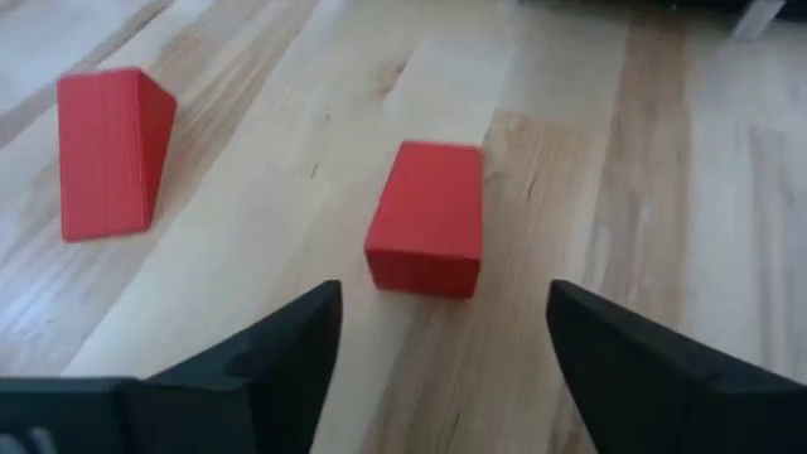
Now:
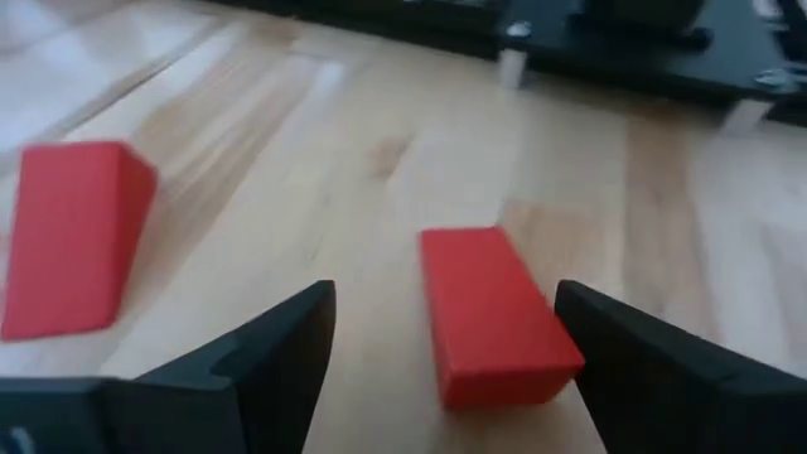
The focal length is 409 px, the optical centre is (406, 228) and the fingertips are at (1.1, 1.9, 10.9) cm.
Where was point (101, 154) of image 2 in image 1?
[124, 82]
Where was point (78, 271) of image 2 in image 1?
[116, 186]
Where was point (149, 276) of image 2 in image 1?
[174, 192]
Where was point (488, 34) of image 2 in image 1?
out of view
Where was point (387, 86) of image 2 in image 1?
[389, 7]
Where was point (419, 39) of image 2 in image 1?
out of view
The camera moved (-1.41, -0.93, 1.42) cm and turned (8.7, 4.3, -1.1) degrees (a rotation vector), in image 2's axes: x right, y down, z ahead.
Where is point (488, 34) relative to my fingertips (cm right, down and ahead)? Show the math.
Same point in image 1: out of view, so can't triangulate
Depth: about 21.9 cm
Right of the camera = (x - centre x) * depth / focal length = (488 - 406) * 21.9 / 409 = 4.4 cm
Down from the camera = (y - centre y) * depth / focal length = (34 - 228) * 21.9 / 409 = -10.4 cm
Offset = (right, down, depth) - fingertips = (4.4, -10.4, 21.9) - (1.1, 1.9, 10.9) = (3.3, -12.3, 11.0) cm
Between the fingers? no
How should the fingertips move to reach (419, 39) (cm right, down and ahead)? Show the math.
Same point in image 1: out of view, so can't triangulate
Depth: about 23.6 cm
Right of the camera = (x - centre x) * depth / focal length = (419 - 406) * 23.6 / 409 = 0.8 cm
Down from the camera = (y - centre y) * depth / focal length = (39 - 228) * 23.6 / 409 = -10.9 cm
Offset = (right, down, depth) - fingertips = (0.8, -10.9, 23.6) - (1.1, 1.9, 10.9) = (-0.3, -12.8, 12.7) cm
Between the fingers? no
